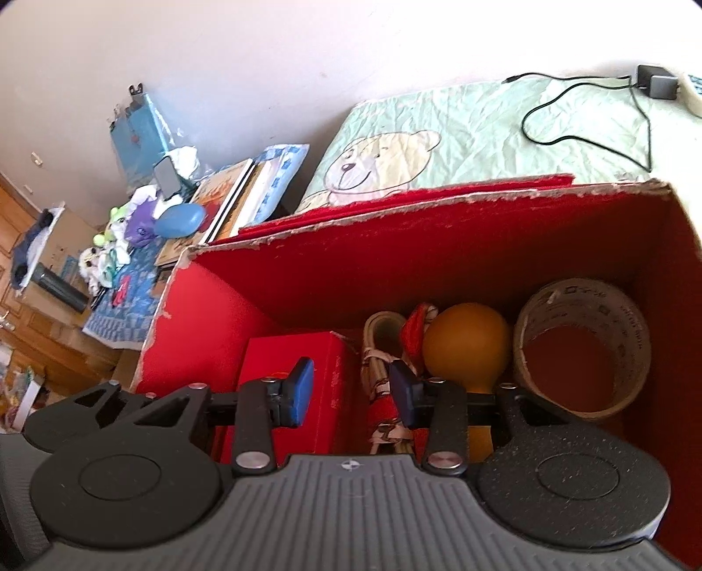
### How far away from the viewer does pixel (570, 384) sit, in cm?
17.7 cm.

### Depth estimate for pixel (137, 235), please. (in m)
0.658 m.

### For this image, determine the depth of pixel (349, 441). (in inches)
8.6 in.

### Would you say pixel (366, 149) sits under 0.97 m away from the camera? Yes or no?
Yes.

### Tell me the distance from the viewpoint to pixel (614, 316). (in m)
0.153 m.

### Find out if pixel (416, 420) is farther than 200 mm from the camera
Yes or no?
No.

